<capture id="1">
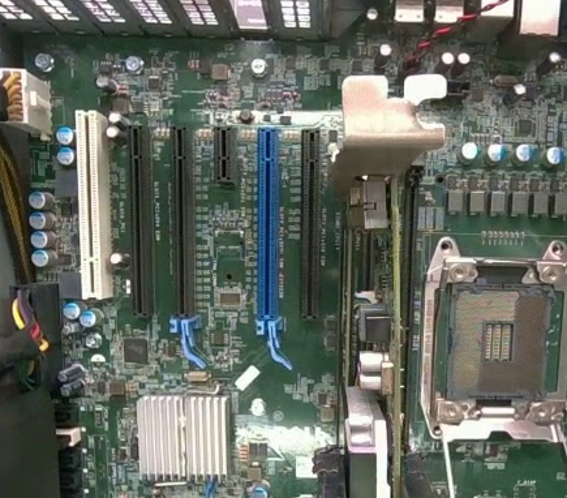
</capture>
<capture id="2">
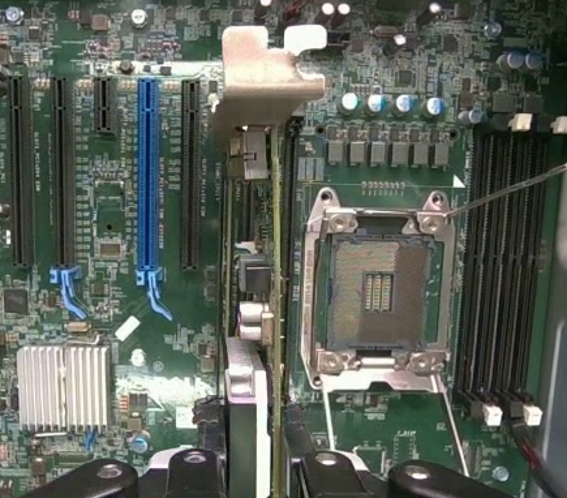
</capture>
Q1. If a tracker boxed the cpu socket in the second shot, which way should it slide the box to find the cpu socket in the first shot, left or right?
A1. right

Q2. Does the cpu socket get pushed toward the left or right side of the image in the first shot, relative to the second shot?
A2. right

